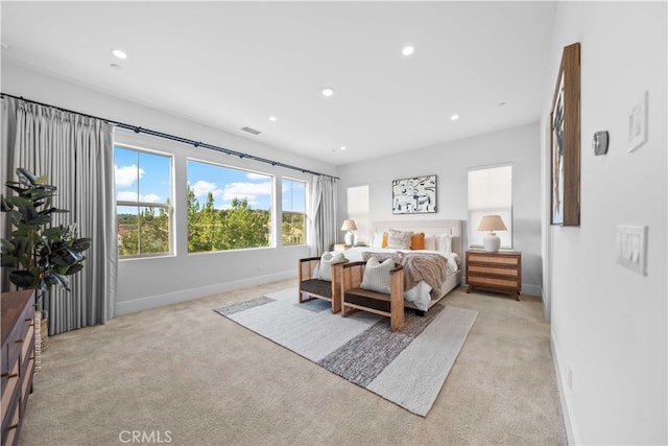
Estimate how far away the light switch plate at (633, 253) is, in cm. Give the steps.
Edge pixels: (644, 225), (643, 276)
Real span ~ 12.7 cm
Span in the image = sqrt((644 - 643)**2 + (276 - 225)**2) = 51 px
Focal length ~ 260 px
Distance from the camera = focal length * real span / span in the image = 260 * 12.7 / 51 = 64.7 cm
